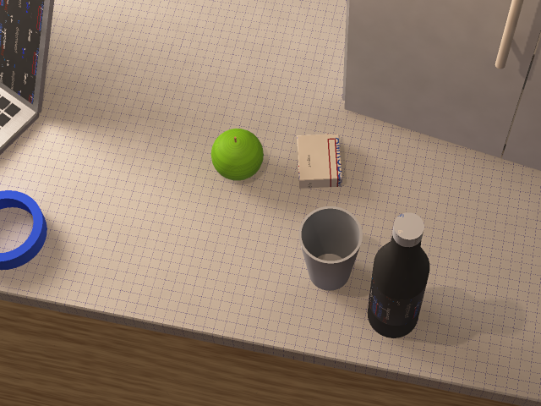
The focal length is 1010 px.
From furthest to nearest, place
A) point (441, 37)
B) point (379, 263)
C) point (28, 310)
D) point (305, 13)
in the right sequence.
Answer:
1. point (28, 310)
2. point (305, 13)
3. point (441, 37)
4. point (379, 263)

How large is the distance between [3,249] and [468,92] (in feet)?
1.973

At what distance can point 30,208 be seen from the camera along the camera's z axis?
125.6cm

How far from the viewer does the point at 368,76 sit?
4.102ft

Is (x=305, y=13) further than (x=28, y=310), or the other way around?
(x=28, y=310)

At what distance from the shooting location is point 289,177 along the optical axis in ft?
4.237

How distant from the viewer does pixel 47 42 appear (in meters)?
1.271

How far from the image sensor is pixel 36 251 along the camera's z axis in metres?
1.248

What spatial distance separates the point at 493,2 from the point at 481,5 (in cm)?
1.4

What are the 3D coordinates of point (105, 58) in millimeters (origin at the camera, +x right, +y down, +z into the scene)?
(-228, -199, 1391)

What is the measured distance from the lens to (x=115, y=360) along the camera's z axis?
2012 mm

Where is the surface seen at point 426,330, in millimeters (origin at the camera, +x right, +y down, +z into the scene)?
(183, 150, 1186)

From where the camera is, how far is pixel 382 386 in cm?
196.7

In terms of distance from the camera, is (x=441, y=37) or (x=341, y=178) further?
(x=341, y=178)

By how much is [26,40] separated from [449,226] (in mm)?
583

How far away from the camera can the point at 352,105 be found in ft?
4.324

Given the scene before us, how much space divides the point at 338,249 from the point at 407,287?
0.177 metres
